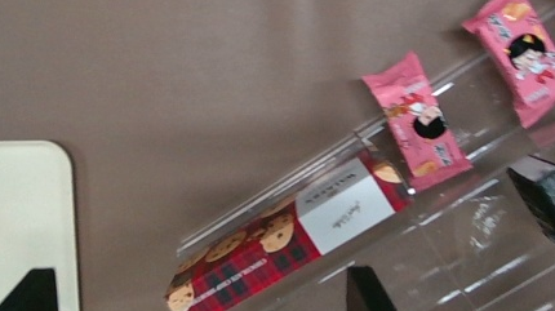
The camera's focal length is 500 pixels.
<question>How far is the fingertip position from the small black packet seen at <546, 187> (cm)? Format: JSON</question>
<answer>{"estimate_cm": 33.1}</answer>
